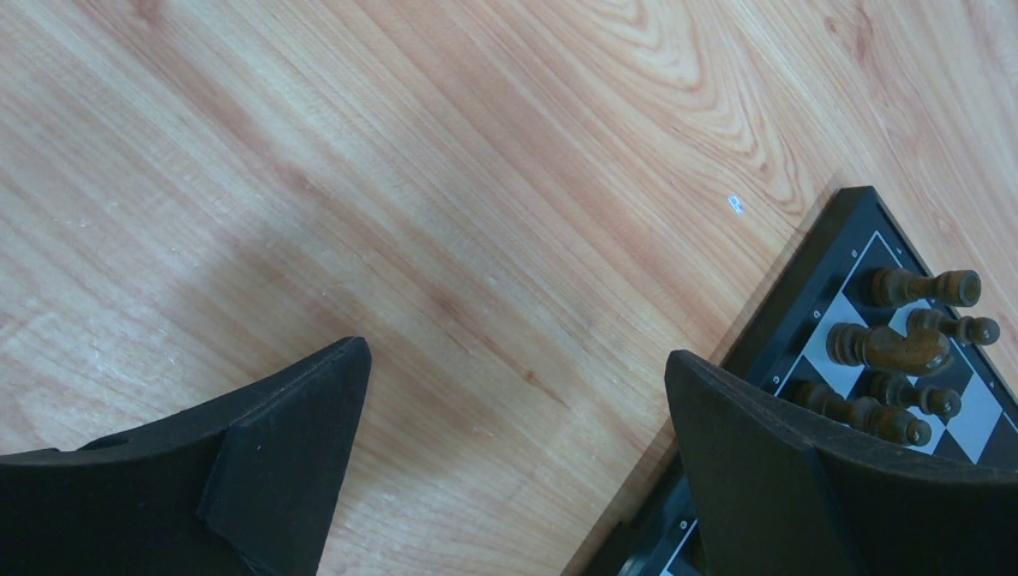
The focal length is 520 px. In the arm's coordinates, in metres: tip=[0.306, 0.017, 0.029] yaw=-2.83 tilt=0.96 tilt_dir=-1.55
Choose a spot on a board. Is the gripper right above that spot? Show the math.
Board: at (857, 243)
Where the gripper would land: (492, 351)
Gap right in the picture ≈ 0.149 m
Gap up in the picture ≈ 0.045 m
Picture right, in the arm's axes = (cos(yaw), sin(yaw)) = (cos(-2.83), sin(-2.83)) = (-0.952, -0.307)
Picture up, in the arm's axes = (-sin(yaw), cos(yaw)) = (0.307, -0.952)
Move = gap right * picture right + gap up * picture up = 0.149 * (-0.952, -0.307) + 0.045 * (0.307, -0.952) = (-0.128, -0.089) m
New position = tip + move = (0.306, 0.017) + (-0.128, -0.089) = (0.178, -0.072) m
Length of the move = sqrt((-0.128)^2 + (-0.089)^2) = 0.156 m
Lined up (within 0.02 m)? 0.156 >= 0.02, so no
